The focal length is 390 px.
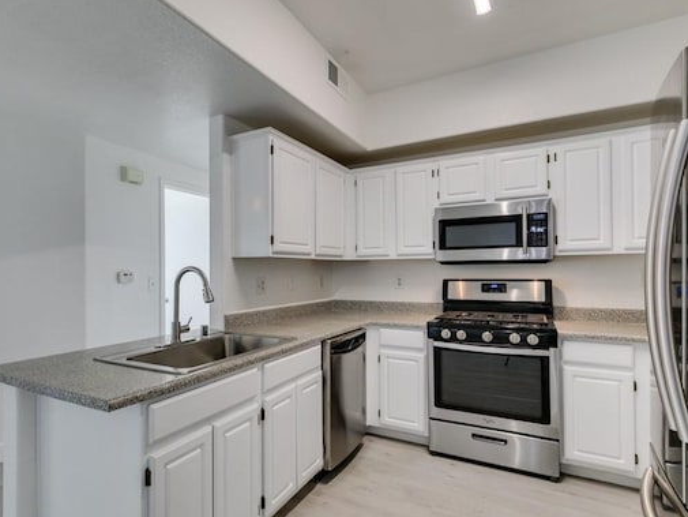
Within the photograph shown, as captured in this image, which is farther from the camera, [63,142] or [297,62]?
[63,142]

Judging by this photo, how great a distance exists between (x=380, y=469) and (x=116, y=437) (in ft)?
6.10

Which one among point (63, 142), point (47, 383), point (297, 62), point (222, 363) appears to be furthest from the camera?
point (63, 142)

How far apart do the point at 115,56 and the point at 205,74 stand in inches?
17.1

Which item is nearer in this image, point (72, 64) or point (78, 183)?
point (72, 64)

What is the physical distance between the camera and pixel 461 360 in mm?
2763

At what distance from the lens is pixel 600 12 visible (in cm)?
250

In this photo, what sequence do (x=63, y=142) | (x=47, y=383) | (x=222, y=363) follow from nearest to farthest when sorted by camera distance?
(x=47, y=383) < (x=222, y=363) < (x=63, y=142)

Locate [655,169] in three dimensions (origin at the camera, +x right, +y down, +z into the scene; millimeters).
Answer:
(954, -272, 1290)

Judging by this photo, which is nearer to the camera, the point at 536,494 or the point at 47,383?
the point at 47,383

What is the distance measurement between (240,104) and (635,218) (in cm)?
266

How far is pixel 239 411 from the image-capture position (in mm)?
1729

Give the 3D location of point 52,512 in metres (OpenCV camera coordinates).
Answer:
(-1.14, 0.99, 1.42)

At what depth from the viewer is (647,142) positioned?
2.68 meters

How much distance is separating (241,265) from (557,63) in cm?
261

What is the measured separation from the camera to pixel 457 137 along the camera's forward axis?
320 cm

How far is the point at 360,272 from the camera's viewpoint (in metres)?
3.89

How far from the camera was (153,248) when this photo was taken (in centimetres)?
360

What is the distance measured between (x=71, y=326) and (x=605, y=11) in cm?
431

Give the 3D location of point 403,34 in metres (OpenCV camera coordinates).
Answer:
(0.38, -1.45, 2.59)

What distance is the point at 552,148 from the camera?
2928 millimetres

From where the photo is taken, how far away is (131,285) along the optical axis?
339cm

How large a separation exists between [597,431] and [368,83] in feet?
9.56
